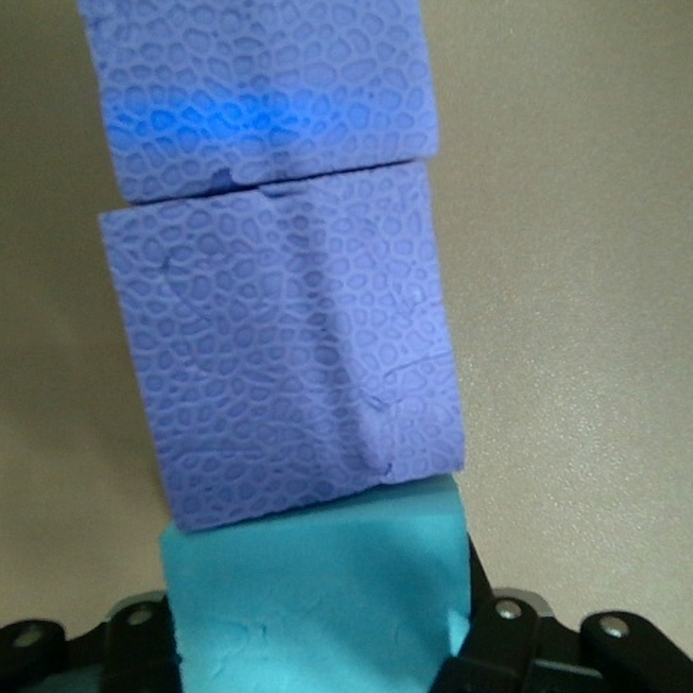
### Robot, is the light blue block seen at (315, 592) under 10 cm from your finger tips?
Yes

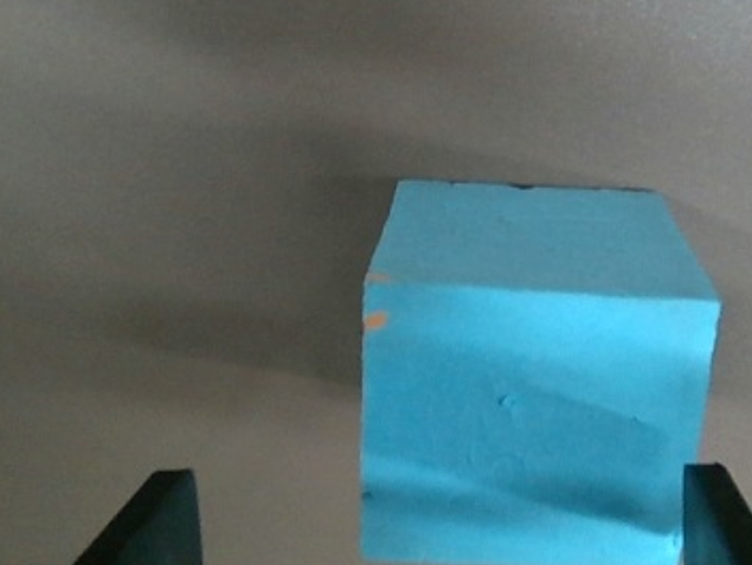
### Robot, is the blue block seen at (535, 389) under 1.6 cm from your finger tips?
No

